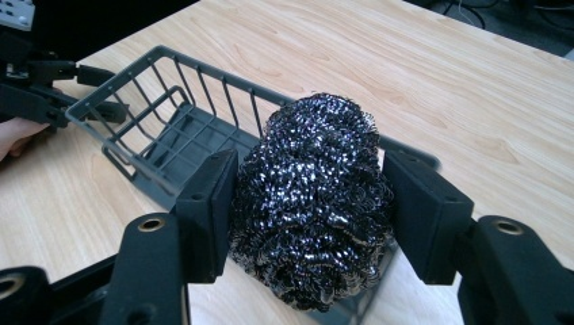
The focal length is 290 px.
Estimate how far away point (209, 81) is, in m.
0.371
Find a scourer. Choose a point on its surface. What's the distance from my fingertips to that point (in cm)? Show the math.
Where the fingertips would meet: pixel (309, 185), depth ≈ 11.2 cm
Scourer: pixel (312, 232), depth ≈ 8.1 cm
Forward = object depth − fingertip depth = 8.1 − 11.2 = -3.1 cm
Right of the fingertips ≈ -0.2 cm
Down from the fingertips ≈ 1.1 cm
Distance = √(forward² + right² + down²) = √((-3.1)² + (-0.2)² + 1.1²) = 3.3 cm
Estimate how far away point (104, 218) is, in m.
0.272
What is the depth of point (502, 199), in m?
0.241
